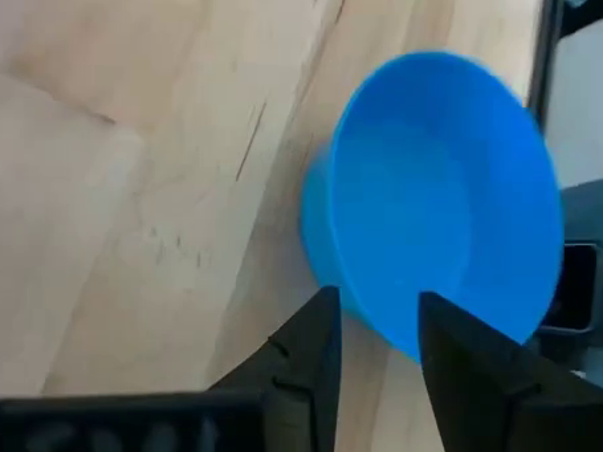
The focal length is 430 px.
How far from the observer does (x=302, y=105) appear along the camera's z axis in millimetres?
183

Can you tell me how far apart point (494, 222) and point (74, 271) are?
0.174 meters

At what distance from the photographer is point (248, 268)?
0.539 ft

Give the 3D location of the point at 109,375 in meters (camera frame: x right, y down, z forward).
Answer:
(-0.060, 0.047, 0.140)

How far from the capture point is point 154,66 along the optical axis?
6.17 inches

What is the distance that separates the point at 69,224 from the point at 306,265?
0.274 ft

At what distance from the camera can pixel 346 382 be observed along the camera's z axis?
0.178 metres

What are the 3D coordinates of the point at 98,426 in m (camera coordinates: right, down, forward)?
(-0.017, 0.017, 0.037)

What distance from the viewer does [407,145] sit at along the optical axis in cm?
19.2

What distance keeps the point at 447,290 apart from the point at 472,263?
0.019 metres

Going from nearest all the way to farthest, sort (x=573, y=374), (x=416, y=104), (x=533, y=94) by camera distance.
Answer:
1. (x=573, y=374)
2. (x=416, y=104)
3. (x=533, y=94)

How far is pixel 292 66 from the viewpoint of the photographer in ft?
0.598

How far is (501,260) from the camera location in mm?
189

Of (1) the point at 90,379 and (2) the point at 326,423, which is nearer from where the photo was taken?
(2) the point at 326,423

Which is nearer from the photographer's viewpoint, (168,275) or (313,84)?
(168,275)

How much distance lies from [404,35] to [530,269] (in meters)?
0.130

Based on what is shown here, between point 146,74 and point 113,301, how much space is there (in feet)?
0.255

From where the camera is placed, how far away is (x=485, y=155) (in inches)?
7.67

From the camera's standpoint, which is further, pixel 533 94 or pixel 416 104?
pixel 533 94

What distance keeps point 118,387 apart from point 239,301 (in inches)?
1.84

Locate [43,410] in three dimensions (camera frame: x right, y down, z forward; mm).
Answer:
(-21, 15, 37)

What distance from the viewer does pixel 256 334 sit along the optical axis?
0.534ft

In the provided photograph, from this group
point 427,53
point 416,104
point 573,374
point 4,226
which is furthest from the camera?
point 416,104
